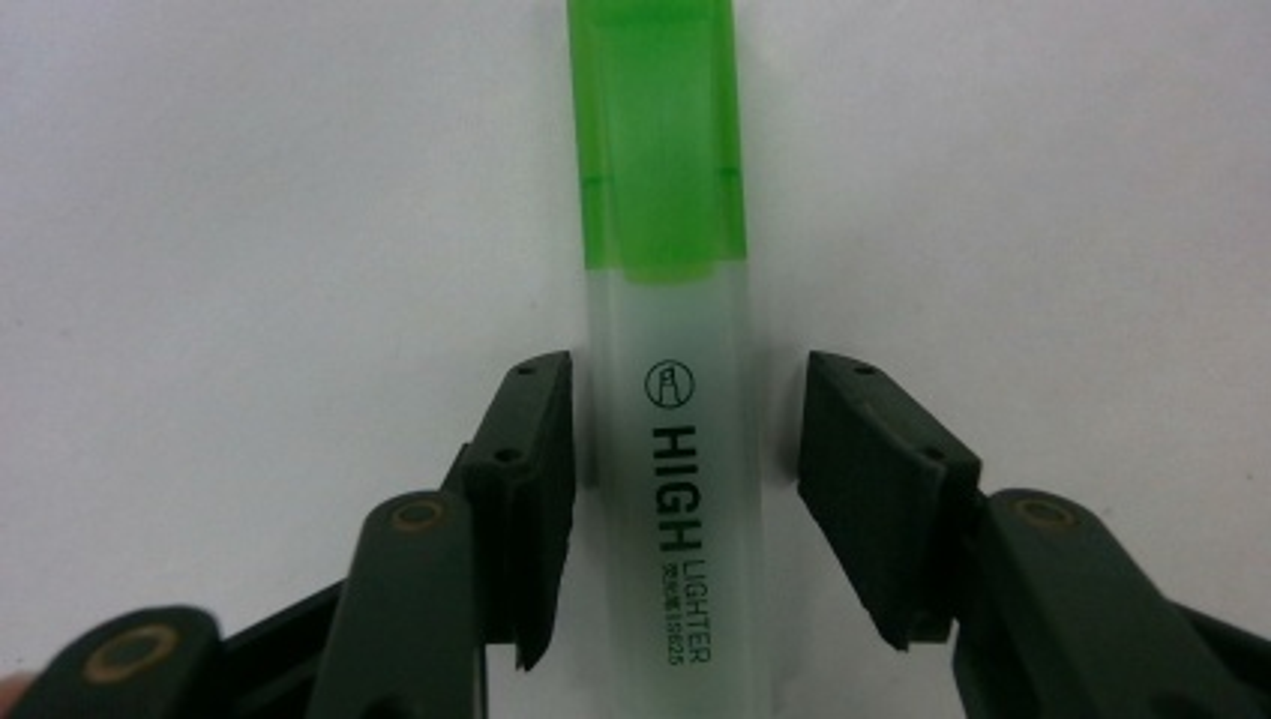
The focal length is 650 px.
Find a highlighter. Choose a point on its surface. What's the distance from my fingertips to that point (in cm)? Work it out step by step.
Where the fingertips would meet: pixel (691, 403), depth: about 11.4 cm
Highlighter: pixel (651, 46), depth: about 8.4 cm
Forward = object depth - fingertip depth = 8.4 - 11.4 = -3.0 cm
Right of the fingertips: about -0.7 cm
Down from the fingertips: about -4.8 cm
Total distance = sqrt(forward^2 + right^2 + down^2) = sqrt((-3.0)^2 + (-0.7)^2 + (-4.8)^2) = 5.7 cm
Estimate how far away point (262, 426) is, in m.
0.114
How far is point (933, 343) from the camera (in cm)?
11.3
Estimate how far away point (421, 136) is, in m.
0.109
